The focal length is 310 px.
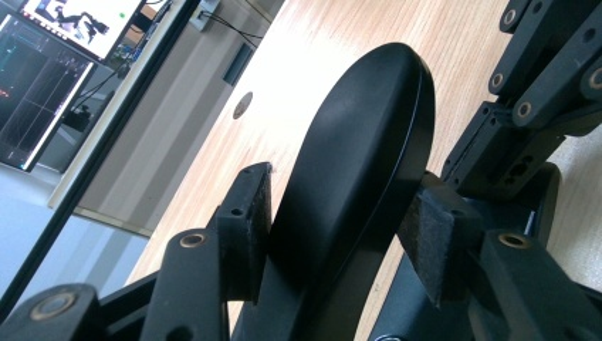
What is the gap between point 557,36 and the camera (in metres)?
0.098

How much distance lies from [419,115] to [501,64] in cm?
6.6

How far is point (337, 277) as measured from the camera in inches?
2.85

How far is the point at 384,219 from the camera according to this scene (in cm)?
7.4

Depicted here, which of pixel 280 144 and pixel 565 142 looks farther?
pixel 280 144

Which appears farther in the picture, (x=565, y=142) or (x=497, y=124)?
(x=565, y=142)

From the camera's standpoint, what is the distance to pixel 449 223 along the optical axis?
69mm

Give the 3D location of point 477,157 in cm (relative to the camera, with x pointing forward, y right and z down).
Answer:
(11.5, 6.6, -0.5)

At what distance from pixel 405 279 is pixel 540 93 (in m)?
0.096

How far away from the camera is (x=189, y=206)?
0.447 m

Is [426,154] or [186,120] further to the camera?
[186,120]

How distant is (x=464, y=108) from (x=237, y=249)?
0.167 meters

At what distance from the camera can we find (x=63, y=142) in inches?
68.90

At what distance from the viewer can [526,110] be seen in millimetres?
100

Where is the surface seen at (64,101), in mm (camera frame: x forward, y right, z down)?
(1482, -1149, -332)

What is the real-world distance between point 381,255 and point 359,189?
19 mm

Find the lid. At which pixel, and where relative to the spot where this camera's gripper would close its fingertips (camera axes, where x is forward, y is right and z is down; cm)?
[355, 128], offset (-3.5, 0.4, -1.8)

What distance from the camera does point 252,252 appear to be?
0.246 feet
